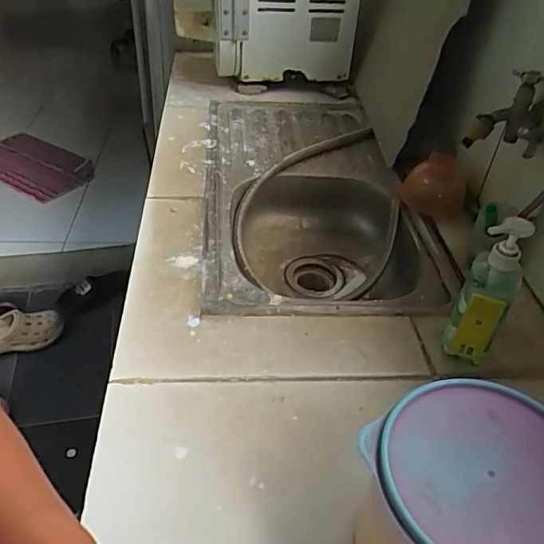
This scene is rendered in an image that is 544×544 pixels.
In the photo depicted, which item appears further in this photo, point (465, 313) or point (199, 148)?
point (199, 148)

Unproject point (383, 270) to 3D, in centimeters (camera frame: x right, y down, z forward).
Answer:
(20.1, -0.4, 92.1)

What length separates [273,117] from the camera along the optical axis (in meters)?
1.218

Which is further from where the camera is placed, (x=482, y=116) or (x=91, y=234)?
(x=91, y=234)

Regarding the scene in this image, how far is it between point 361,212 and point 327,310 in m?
0.378

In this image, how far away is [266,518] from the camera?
497 millimetres

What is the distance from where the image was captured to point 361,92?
4.322ft

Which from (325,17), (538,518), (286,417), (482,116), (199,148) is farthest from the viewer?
(325,17)

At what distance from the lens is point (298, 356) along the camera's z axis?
2.135 ft

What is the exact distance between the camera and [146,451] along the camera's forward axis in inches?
21.09

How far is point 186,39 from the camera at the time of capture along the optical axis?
4.435 ft

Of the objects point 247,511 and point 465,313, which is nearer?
point 247,511

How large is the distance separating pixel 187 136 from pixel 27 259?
1.120 m

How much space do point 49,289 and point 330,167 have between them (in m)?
1.309

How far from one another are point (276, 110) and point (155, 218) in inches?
21.44

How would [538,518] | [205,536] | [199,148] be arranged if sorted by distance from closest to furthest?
[538,518]
[205,536]
[199,148]

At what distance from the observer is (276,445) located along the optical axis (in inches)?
21.87

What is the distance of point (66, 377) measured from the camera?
1.819m

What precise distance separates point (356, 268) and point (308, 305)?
287 mm

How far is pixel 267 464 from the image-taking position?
537mm

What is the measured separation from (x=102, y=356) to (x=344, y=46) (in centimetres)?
130.8

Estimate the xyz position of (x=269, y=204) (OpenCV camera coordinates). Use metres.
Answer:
(-0.006, -0.138, 1.043)

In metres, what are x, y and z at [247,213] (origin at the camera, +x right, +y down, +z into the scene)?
(-0.048, -0.117, 1.018)
